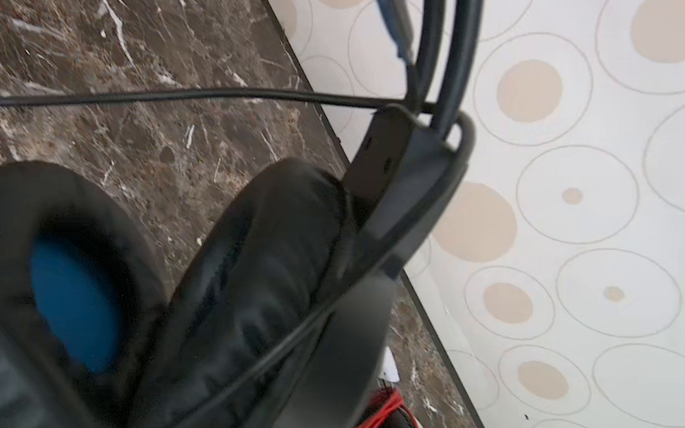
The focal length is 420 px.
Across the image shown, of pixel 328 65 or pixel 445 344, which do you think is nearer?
pixel 328 65

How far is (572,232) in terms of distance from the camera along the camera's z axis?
508mm

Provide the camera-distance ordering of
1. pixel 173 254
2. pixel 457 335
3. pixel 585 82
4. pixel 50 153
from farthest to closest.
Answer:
pixel 457 335, pixel 585 82, pixel 173 254, pixel 50 153

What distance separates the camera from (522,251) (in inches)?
21.52

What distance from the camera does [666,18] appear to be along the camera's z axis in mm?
402

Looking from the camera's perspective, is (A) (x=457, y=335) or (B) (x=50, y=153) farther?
(A) (x=457, y=335)

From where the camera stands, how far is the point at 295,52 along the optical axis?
0.588 meters

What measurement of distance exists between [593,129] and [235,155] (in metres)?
0.347

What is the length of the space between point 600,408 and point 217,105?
0.573m

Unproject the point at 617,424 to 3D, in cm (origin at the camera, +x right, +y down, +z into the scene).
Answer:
(32.4, 24.2, 57.0)

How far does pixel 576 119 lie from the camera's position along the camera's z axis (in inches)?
18.25

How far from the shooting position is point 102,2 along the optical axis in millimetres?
384

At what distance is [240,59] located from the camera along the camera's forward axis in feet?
1.610

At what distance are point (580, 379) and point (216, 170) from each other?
49.9cm

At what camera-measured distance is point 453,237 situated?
587mm

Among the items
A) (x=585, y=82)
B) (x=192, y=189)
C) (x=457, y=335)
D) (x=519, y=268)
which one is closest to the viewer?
(x=192, y=189)

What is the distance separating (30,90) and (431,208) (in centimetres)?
35.9

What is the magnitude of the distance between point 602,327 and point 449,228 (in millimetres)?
190

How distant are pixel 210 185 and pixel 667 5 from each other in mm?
402

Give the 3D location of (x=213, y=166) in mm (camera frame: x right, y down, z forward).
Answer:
(-137, -47, 430)

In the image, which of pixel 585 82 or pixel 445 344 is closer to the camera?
pixel 585 82

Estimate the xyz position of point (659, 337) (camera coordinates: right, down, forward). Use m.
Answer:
(0.319, 0.124, 0.505)

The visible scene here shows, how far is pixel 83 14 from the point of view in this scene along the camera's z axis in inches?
14.49
